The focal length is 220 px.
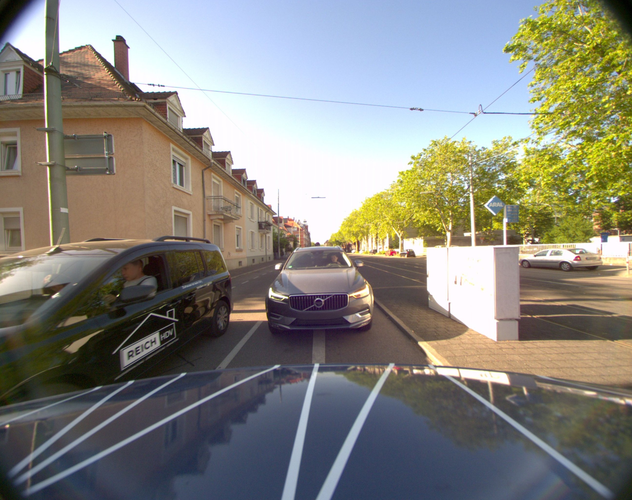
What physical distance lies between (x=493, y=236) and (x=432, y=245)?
1016 centimetres

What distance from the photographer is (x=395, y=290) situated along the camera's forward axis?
8105 millimetres

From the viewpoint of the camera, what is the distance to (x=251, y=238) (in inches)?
971

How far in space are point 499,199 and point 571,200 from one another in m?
37.1

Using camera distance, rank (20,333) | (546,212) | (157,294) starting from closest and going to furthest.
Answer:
(20,333)
(157,294)
(546,212)

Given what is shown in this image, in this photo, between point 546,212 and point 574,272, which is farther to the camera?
point 546,212

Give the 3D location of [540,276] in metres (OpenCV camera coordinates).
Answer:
(11.76, 1.24, 11.67)

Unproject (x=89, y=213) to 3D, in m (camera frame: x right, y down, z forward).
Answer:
(-9.45, -1.59, 9.21)

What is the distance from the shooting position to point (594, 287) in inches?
306

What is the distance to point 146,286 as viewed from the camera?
3094 mm

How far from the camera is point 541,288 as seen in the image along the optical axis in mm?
7784

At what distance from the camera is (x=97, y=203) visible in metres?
9.21

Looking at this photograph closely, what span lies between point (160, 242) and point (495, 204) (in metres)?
29.7

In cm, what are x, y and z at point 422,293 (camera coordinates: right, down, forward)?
(351, 138, 742)

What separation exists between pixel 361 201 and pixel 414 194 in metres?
32.1

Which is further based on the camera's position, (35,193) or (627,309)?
(35,193)

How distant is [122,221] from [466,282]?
1207 cm

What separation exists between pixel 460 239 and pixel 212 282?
49515mm

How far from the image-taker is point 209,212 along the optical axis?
14.3m

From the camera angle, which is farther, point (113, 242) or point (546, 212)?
point (546, 212)

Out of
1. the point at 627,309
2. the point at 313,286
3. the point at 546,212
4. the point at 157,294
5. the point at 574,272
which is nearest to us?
the point at 157,294

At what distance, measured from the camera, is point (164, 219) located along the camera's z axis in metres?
10.5

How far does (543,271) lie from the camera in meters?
15.1
